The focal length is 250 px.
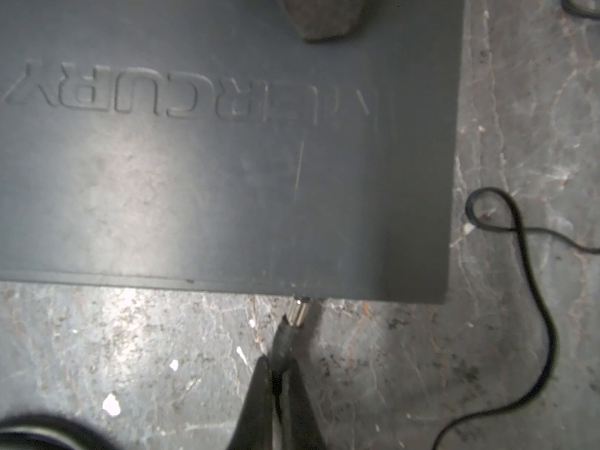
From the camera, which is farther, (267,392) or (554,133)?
(554,133)

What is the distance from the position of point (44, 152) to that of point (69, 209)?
0.064 ft

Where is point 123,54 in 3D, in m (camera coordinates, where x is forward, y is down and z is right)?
(0.076, -0.051, -0.057)

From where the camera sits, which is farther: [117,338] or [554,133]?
[554,133]

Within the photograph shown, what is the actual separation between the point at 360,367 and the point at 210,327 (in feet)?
0.200

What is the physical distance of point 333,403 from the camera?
3.95 inches

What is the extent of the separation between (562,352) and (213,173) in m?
0.152

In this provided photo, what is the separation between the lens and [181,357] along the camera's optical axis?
9.4cm

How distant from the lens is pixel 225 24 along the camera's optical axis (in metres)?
0.078

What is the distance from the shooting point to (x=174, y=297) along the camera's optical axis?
0.306ft

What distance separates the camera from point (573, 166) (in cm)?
11.3

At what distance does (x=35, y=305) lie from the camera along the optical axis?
0.286 feet

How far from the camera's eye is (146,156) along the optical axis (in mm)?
76

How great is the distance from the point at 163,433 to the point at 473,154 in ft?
0.524

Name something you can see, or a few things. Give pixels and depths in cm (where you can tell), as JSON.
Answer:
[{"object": "plug", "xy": [289, 329], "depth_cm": 8.7}, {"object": "thin black cord", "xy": [543, 311]}]

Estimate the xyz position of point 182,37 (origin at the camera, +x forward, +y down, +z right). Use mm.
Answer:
(77, -56, -37)

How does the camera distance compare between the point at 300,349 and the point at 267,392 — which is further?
the point at 300,349

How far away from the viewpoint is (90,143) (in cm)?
7.5
